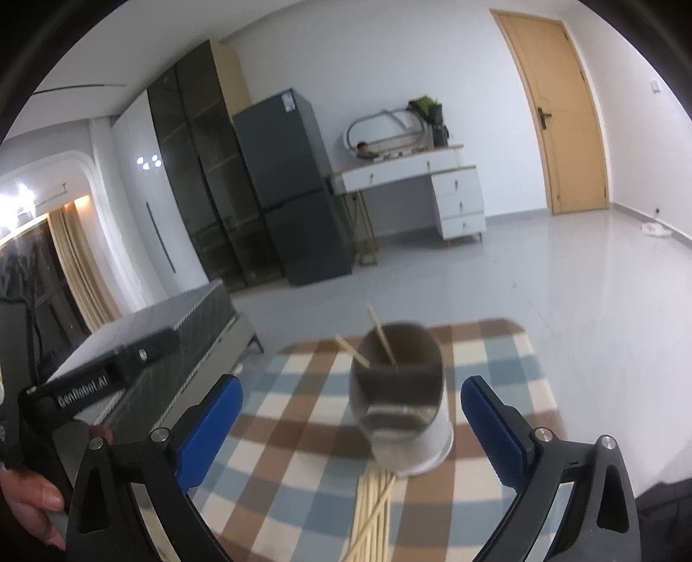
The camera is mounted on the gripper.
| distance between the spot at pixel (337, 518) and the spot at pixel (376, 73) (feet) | 8 |
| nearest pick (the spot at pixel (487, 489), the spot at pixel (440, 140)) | spot at pixel (487, 489) |
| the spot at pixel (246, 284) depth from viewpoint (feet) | 7 |
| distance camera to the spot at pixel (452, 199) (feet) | 5 |
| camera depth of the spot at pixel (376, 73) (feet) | 5 |
